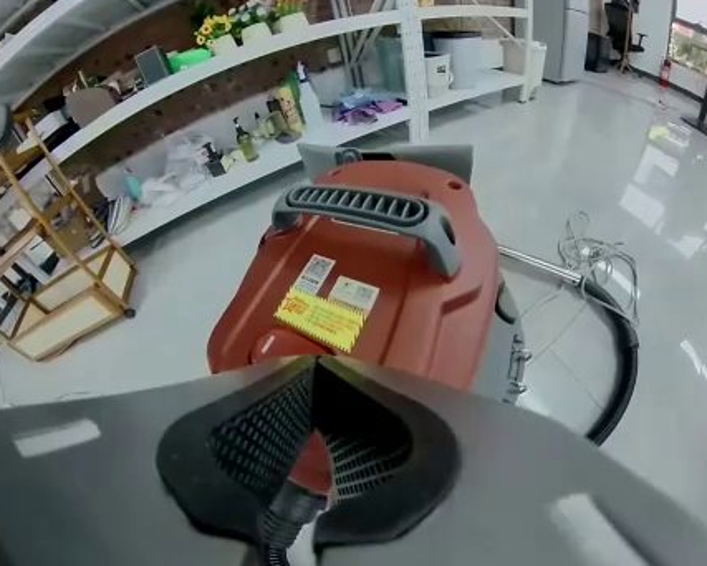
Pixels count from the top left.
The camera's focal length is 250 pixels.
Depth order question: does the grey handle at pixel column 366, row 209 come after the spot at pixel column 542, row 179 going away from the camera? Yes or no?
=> no
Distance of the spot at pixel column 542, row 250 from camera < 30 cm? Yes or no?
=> no
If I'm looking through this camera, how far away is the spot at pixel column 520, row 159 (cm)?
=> 89.4 cm
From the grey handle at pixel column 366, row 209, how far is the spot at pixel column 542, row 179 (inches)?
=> 40.4 in
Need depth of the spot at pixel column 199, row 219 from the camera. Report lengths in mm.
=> 987 mm
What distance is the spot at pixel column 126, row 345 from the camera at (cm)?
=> 64.8 cm
